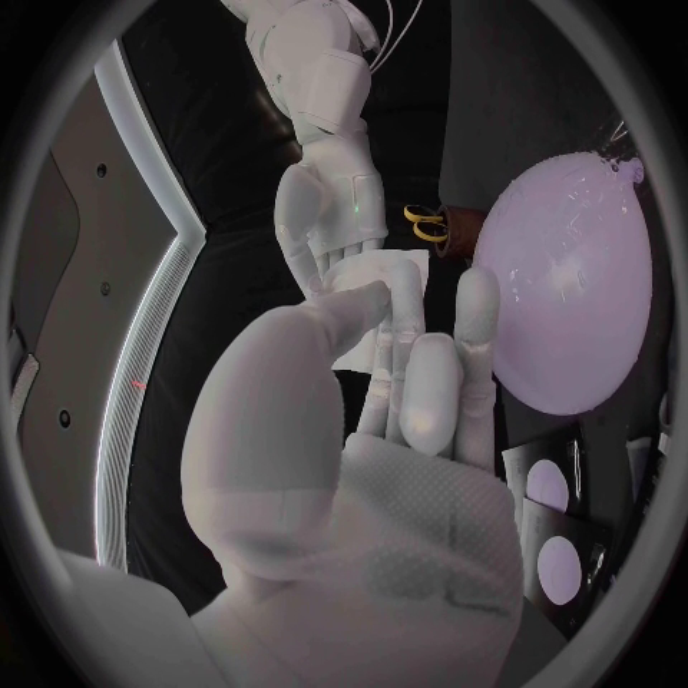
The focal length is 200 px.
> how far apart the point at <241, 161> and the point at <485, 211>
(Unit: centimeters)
Roughly 130.3 cm.
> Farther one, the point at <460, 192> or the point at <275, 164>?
The point at <275, 164>.
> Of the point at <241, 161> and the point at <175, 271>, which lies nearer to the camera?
The point at <241, 161>.
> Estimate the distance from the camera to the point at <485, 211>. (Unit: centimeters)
Roughly 29.9 cm.
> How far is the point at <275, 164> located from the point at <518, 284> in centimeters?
Roughly 129.8 cm.
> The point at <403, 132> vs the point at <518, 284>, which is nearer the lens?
The point at <518, 284>.
